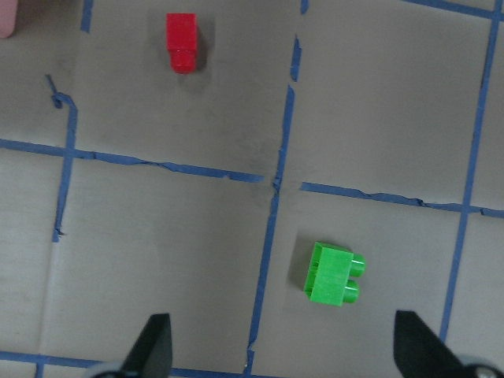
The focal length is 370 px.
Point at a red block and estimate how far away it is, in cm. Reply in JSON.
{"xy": [181, 24], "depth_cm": 38.1}
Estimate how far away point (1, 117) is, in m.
0.401
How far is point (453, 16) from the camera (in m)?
0.439
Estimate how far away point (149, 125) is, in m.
0.415
